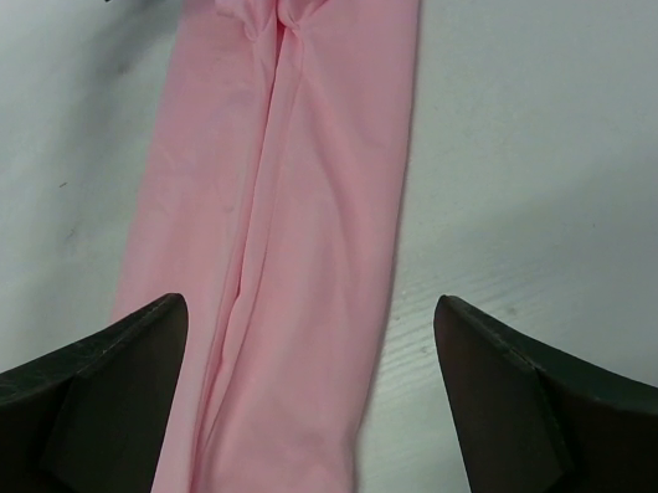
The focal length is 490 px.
1. Find the real distance, not the image one, between the point at (234,31) and the point at (432,184).
approximately 23.4cm
2. Between the point at (600,242) and the point at (348,102), which is nearer the lens?
the point at (600,242)
3. Order the point at (432,184) and the point at (234,31) by distance to the camera: which is closest?
the point at (432,184)
4. i need the depth for the point at (627,404)
approximately 6.8cm
5. how far away is the point at (627,404) from the point at (447,477)
approximately 21.8cm
6. In this picture, how far from the camera is the point at (199,411)?
approximately 32.7cm
7. Estimate the camera's range to the point at (447,477).
approximately 26.0cm
